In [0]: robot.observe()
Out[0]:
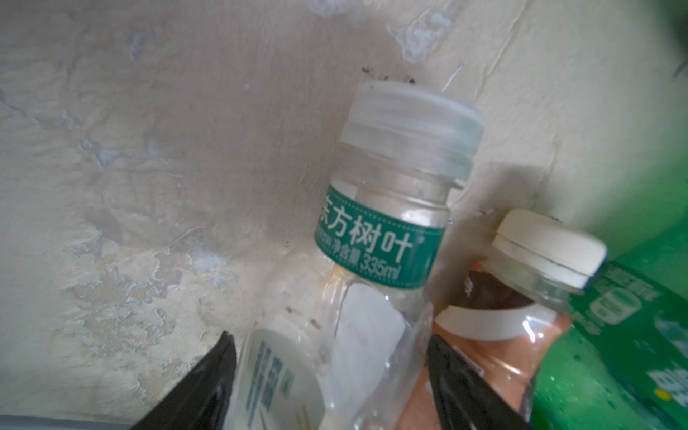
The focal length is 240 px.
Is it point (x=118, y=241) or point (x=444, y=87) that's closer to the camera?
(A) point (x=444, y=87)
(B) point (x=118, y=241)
A
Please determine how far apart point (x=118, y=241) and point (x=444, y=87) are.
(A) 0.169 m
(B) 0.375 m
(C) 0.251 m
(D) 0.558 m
A
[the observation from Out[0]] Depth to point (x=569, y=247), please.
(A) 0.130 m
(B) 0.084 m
B
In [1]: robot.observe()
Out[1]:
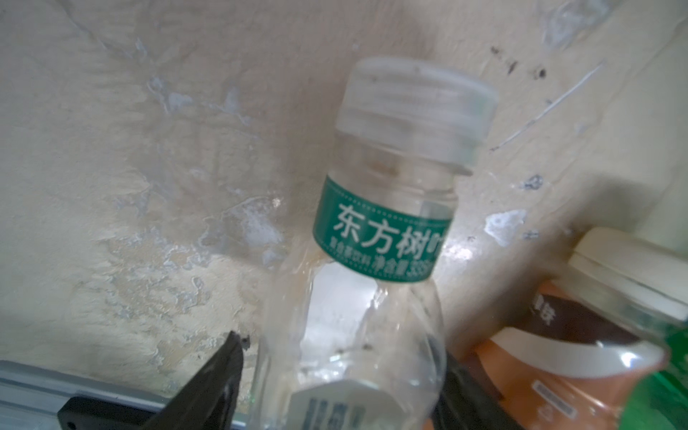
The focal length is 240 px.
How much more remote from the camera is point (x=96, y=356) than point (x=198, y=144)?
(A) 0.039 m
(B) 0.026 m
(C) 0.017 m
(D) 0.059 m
D
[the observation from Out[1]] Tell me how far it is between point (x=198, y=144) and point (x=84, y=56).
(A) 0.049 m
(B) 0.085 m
A
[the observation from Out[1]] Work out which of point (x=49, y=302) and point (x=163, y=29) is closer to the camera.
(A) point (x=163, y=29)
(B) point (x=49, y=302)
A
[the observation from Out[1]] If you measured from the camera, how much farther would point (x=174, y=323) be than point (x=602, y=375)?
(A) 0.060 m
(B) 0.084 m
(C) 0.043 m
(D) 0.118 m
A
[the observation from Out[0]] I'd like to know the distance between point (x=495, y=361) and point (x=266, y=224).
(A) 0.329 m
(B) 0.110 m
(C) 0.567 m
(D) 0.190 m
B
